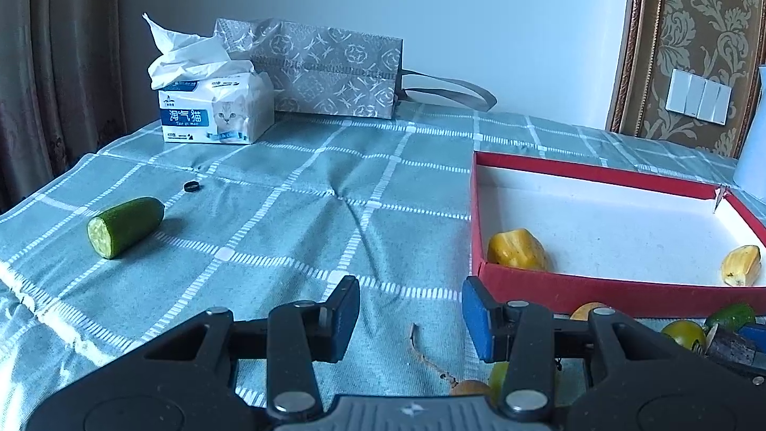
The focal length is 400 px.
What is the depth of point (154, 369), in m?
0.06
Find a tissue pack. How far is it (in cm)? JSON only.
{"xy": [226, 108], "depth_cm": 42.0}
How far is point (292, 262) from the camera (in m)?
0.26
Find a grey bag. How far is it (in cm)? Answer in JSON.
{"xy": [323, 70], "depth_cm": 54.5}
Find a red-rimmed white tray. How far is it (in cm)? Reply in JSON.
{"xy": [640, 244], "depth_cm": 31.5}
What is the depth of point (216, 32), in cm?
51.5
